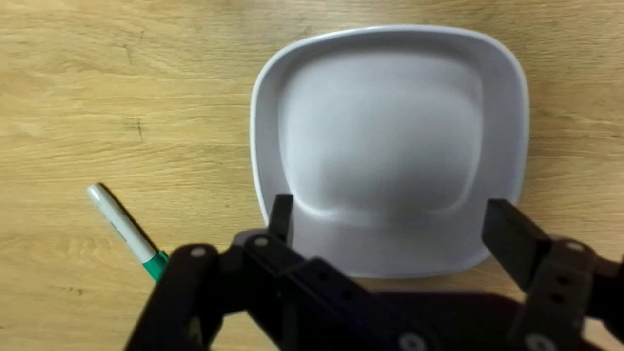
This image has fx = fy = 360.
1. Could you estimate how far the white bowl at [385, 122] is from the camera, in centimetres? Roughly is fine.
about 29 cm
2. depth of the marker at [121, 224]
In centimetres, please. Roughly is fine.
about 34 cm
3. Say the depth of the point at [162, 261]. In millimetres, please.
about 357 mm
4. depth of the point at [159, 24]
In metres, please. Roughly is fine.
about 0.28 m
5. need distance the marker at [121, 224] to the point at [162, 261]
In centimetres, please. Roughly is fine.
about 5 cm
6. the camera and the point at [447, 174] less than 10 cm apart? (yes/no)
no
